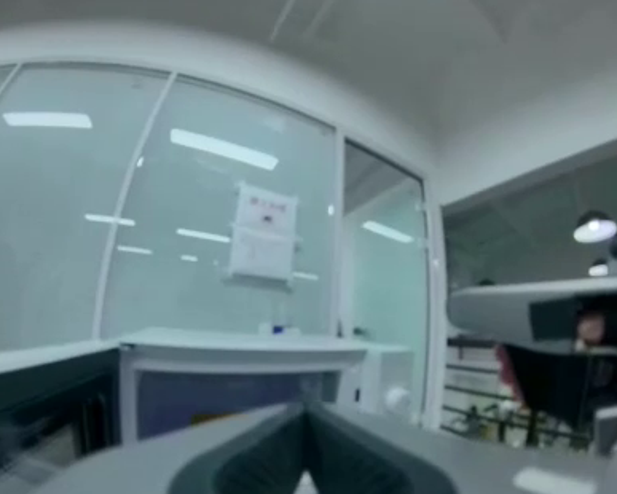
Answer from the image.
Taking depth into account, the spot at pixel [391, 294] and the spot at pixel [303, 199] are 868 millimetres apart.
Comparing the spot at pixel [267, 231] and the spot at pixel [236, 314], the more distant object is the spot at pixel [267, 231].
Between the spot at pixel [224, 161] and the spot at pixel [297, 134], the nearer to the camera turns out to be the spot at pixel [224, 161].
Taking depth into account, the spot at pixel [236, 314] and the spot at pixel [297, 134] are 1097 millimetres apart.
Seen from the camera, the spot at pixel [303, 199] lies at a depth of 1321 millimetres.
In the real scene, the spot at pixel [224, 161] and the spot at pixel [267, 231] are separated by 418 millimetres, point to point.
The spot at pixel [394, 357] is at a depth of 321 millimetres.
